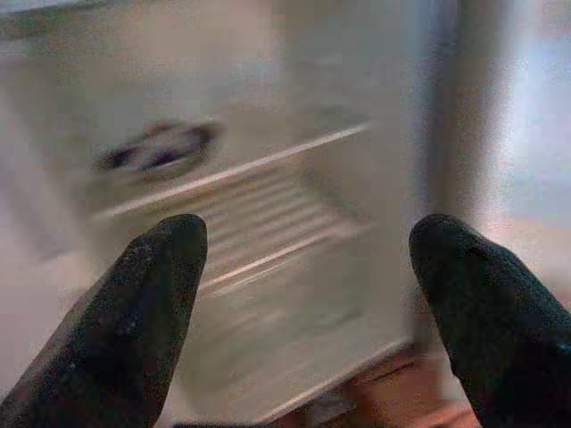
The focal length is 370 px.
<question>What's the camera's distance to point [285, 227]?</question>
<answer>607 mm</answer>
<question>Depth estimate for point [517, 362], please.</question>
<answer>61 mm</answer>
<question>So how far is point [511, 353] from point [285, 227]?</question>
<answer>546 mm</answer>
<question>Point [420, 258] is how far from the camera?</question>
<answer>97 mm</answer>
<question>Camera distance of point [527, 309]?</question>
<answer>62 mm</answer>
